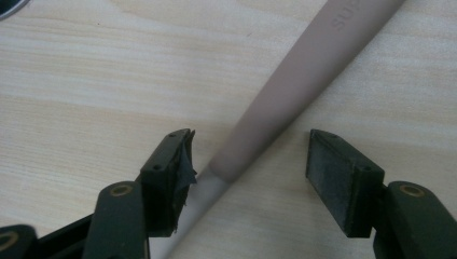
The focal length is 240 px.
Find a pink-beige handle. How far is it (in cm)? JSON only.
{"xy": [348, 22], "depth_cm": 9.3}
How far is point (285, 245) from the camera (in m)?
0.119
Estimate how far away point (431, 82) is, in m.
0.099
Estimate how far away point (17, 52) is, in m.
0.148
